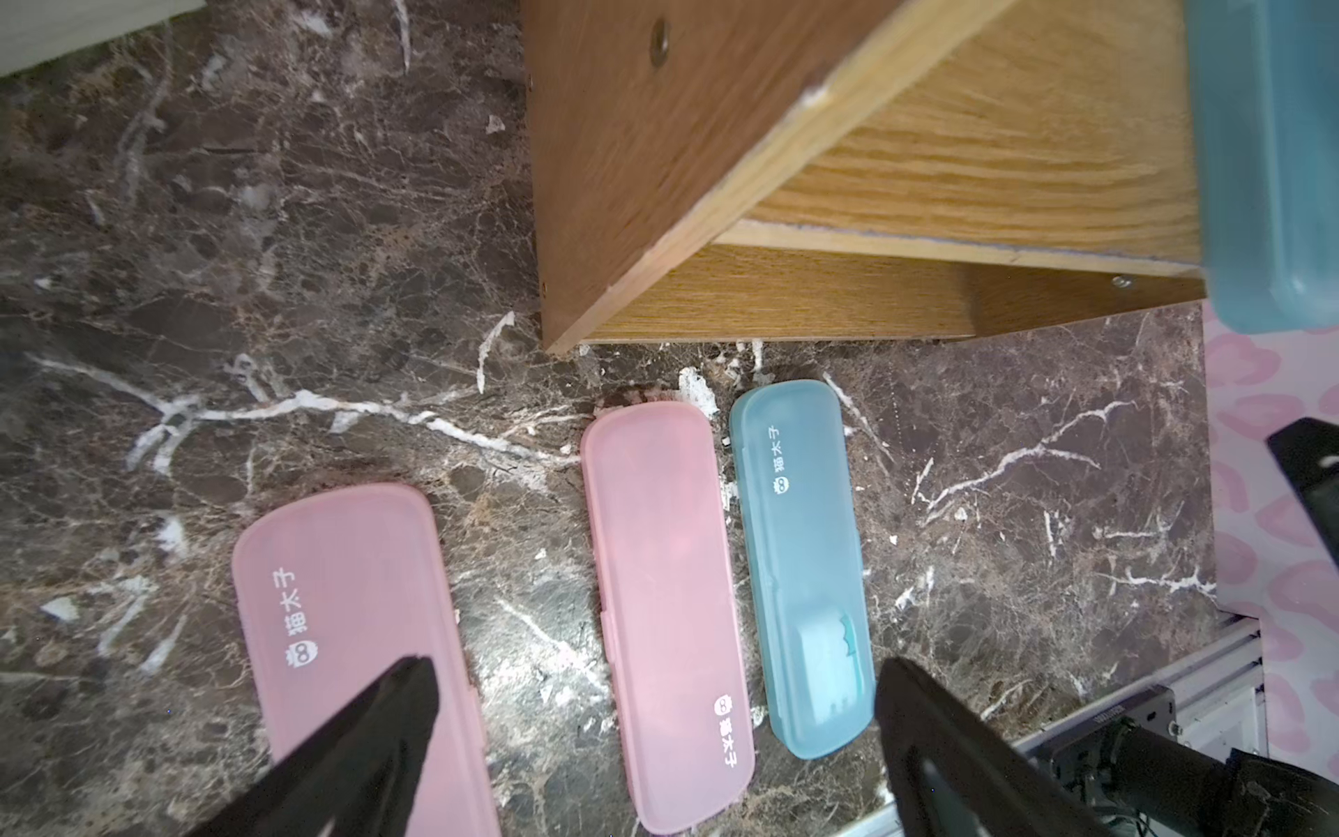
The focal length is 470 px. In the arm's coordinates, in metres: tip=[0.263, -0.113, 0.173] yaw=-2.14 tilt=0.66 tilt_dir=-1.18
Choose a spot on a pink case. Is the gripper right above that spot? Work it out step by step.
Pink case: at (648, 455)
Spot straight below the gripper: (527, 538)
Error right in the picture ≈ 0.060 m
Error up in the picture ≈ 0.040 m
Picture right, in the arm's axes = (cos(yaw), sin(yaw)) = (cos(-2.14), sin(-2.14)) = (-0.539, -0.842)
Picture up, in the arm's axes = (-sin(yaw), cos(yaw)) = (0.842, -0.539)
Move = error right * picture right + error up * picture up = 0.060 * (-0.539, -0.842) + 0.040 * (0.842, -0.539) = (0.001, -0.072) m
Target = tip + move = (0.263, -0.113) + (0.001, -0.072) = (0.264, -0.185) m
Distance to move = sqrt(0.001^2 + (-0.072)^2) = 0.072 m
Lined up (within 0.02 m)? 0.072 >= 0.02, so no
